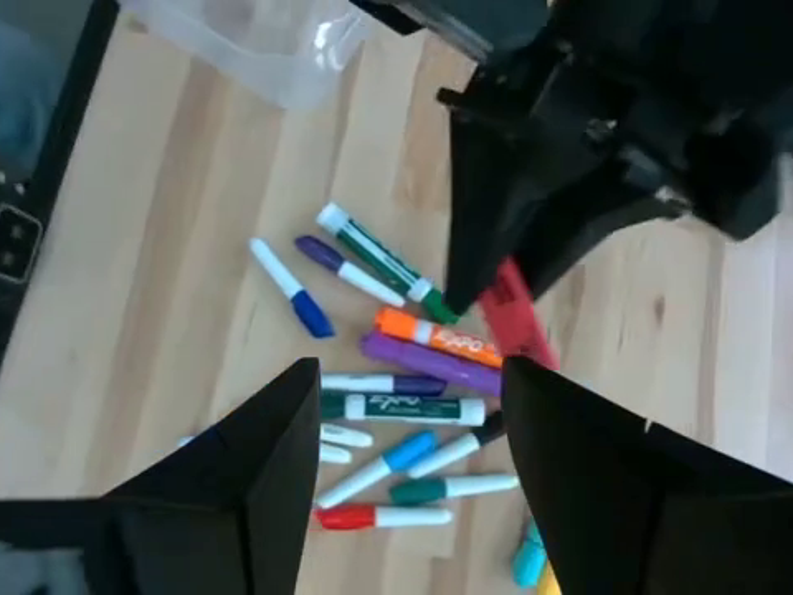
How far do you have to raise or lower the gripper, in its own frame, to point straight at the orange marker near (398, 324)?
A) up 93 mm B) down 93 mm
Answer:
B)
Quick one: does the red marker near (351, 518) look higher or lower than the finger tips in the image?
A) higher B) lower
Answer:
B)
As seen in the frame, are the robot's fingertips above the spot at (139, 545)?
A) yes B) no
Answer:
A)
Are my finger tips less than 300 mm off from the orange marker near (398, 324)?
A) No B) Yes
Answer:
B)
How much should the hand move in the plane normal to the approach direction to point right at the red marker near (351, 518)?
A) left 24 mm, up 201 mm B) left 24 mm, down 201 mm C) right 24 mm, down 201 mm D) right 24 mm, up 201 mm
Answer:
B)
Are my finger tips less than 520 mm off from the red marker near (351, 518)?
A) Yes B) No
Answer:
A)
